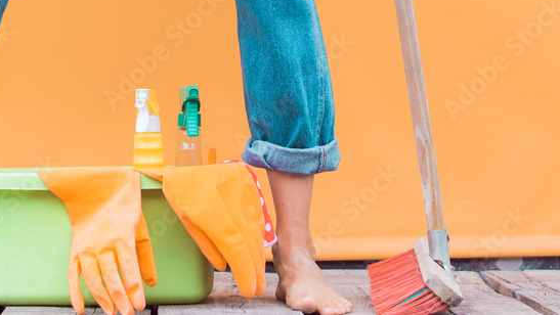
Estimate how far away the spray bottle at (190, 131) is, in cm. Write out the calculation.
Endpoints: (184, 86), (189, 166)
Physical span ≈ 12.9 cm
Span in the image = √((189 - 184)² + (166 - 86)²) = 80 px
Focal length ≈ 3220 px
Depth = focal length × physical span / span in the image = 3220 × 12.9 / 80 = 519.2 cm
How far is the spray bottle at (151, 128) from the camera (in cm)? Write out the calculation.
Endpoints: (148, 88), (148, 168)
Physical span ≈ 12.7 cm
Span in the image = 168 - 88 = 80 px
Depth = focal length × physical span / span in the image = 3220 × 12.7 / 80 = 511.2 cm
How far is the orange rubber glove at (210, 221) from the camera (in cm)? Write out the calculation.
Endpoints: (165, 167), (263, 293)
Physical span ≈ 23.7 cm
Span in the image = √((263 - 165)² + (293 - 167)²) = 160 px
Depth = focal length × physical span / span in the image = 3220 × 23.7 / 160 = 477.0 cm
